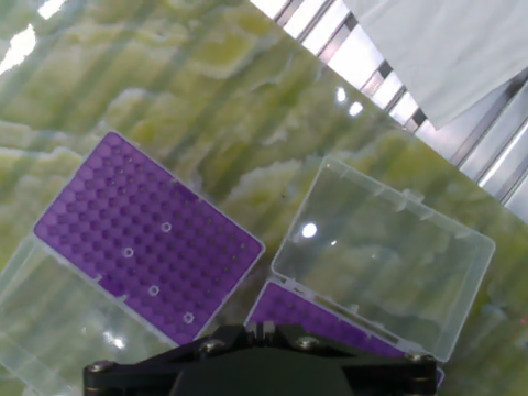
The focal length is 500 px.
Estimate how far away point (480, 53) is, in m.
0.36
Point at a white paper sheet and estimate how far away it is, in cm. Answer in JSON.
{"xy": [458, 44], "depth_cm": 35.6}
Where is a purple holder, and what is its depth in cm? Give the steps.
Position in the image: (164, 252)
Edges: (70, 180), (226, 299)
Span in the image = sqrt((226 - 70)**2 + (299 - 180)**2) = 196 px
True span ~ 12.1 cm
Depth = focal length * true span / span in the image = 500 * 12.1 / 196 = 30.9 cm
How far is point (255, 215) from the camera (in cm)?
35.2
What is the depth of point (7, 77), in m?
0.35
